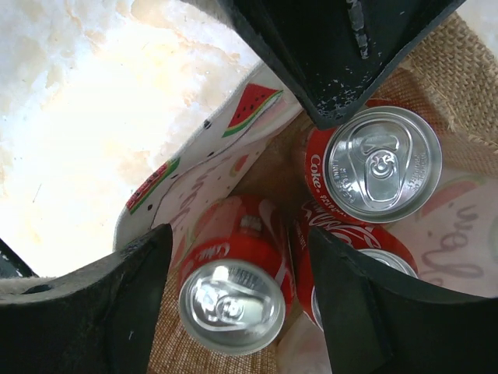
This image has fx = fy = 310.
In the pointing direction, the distance still to close between the jaws and the canvas bag at (x=445, y=81) is 22 mm.
Lining my fingers up with the Coca-Cola can at (x=372, y=241) takes a sideways move of 64 mm right.
The left/right gap between the gripper fingers and the canvas bag at (x=445, y=81) measures 77 mm right.
The Coca-Cola can at (x=372, y=241) is at a depth of 148 mm.
